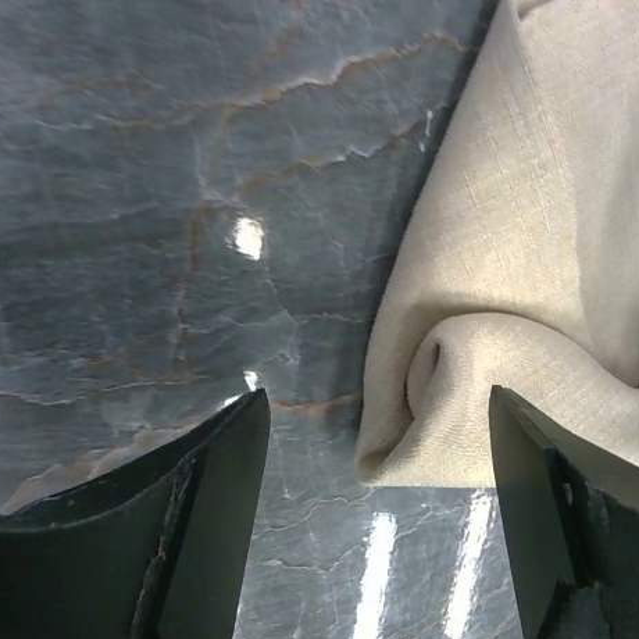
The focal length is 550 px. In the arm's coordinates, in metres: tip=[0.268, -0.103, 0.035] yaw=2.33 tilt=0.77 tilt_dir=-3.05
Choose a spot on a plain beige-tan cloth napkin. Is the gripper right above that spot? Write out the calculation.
Plain beige-tan cloth napkin: at (591, 267)
Where the gripper would land: (332, 371)
Error right in the image ~ 0.117 m
Error up in the image ~ 0.021 m
Image right, in the arm's axes = (cos(yaw), sin(yaw)) = (cos(2.33), sin(2.33)) = (-0.688, 0.725)
Image up, in the arm's axes = (-sin(yaw), cos(yaw)) = (-0.725, -0.688)
Move = error right * image right + error up * image up = 0.117 * (-0.688, 0.725) + 0.021 * (-0.725, -0.688) = (-0.096, 0.070) m
Target = tip + move = (0.268, -0.103) + (-0.096, 0.070) = (0.172, -0.033) m
Length of the move = sqrt((-0.096)**2 + 0.070**2) = 0.119 m
Lined up (within 0.02 m)? 0.119 >= 0.02, so no
